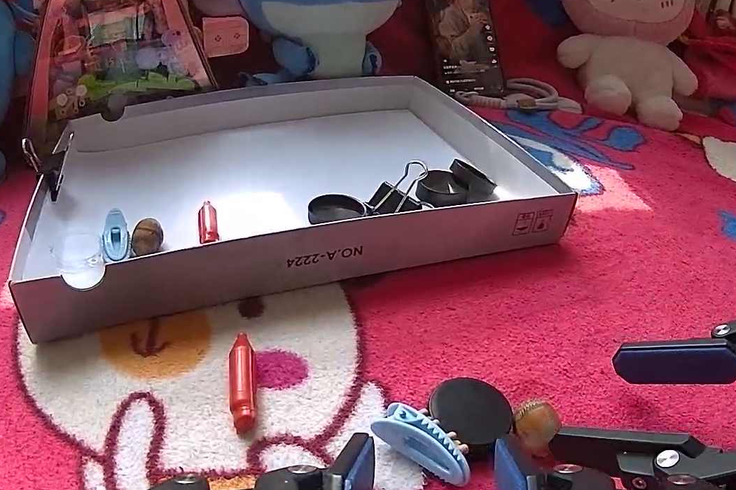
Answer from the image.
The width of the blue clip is 0.016m.
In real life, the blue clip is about 0.035m long.
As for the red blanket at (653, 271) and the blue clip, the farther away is the red blanket.
